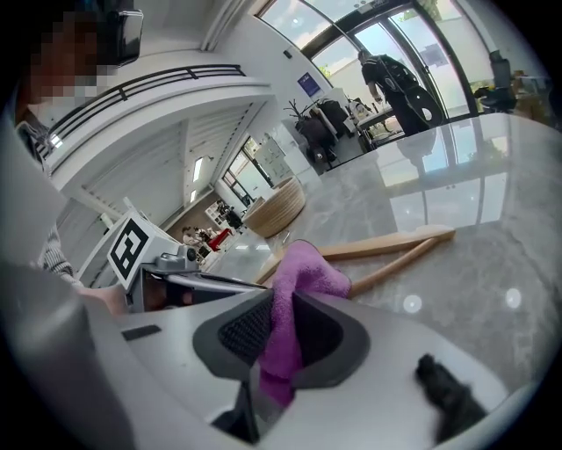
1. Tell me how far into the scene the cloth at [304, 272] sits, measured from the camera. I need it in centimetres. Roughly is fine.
It's roughly 11 centimetres from the lens.
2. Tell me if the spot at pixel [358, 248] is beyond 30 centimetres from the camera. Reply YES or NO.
NO
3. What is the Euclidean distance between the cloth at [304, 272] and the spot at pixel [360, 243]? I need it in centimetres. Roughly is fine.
Close to 10 centimetres.
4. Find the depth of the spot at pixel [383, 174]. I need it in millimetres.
I'd estimate 258 millimetres.
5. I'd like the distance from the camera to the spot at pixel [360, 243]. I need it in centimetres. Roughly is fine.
About 16 centimetres.
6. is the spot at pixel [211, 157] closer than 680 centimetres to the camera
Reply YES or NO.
YES
